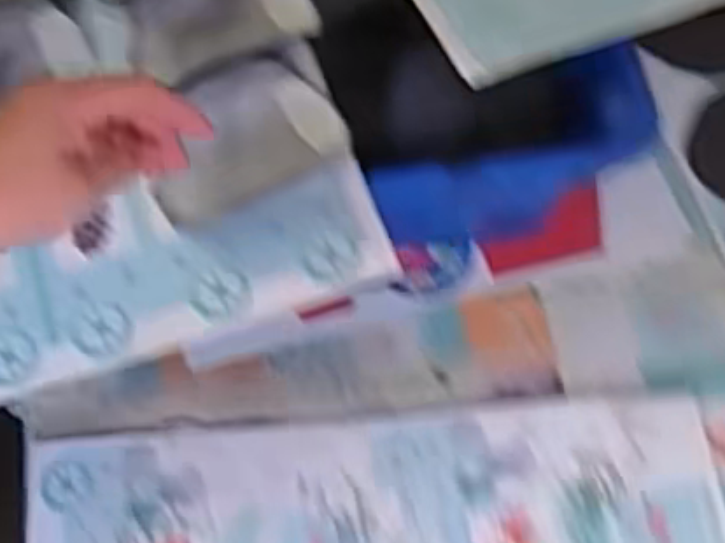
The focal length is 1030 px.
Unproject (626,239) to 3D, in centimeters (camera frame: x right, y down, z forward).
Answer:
(22.8, -2.9, 93.2)

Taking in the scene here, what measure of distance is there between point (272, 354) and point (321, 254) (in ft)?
0.615

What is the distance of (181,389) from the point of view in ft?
2.765

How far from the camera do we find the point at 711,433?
0.868 m

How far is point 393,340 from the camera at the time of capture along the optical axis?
0.885 metres

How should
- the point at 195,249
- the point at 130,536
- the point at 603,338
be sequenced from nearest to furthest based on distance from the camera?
the point at 195,249, the point at 130,536, the point at 603,338

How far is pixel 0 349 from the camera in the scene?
2.214 ft

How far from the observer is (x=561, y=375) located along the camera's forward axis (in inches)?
34.44

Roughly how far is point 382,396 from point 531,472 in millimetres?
130

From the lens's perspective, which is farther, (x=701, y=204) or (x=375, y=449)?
(x=701, y=204)

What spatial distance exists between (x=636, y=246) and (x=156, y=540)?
480 mm

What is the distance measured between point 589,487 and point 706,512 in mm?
88

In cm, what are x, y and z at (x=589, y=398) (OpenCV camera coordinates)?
(18.1, 10.2, 86.4)

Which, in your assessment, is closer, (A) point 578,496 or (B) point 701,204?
(A) point 578,496

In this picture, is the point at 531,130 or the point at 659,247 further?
the point at 659,247

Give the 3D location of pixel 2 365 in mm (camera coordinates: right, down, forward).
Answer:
(-242, 63, 670)

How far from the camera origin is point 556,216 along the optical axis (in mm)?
922

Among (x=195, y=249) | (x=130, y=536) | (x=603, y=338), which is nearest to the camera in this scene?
(x=195, y=249)

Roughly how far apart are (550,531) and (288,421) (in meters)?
0.219

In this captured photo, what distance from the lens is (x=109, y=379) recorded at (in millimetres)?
844

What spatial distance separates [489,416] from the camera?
85.5 centimetres

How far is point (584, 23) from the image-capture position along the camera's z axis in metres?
0.799

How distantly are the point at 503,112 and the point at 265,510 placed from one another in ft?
1.203
